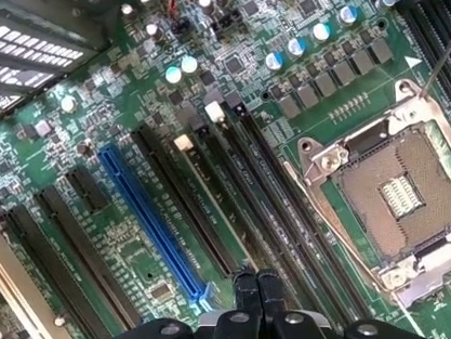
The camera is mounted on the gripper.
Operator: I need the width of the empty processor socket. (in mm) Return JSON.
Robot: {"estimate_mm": 48}
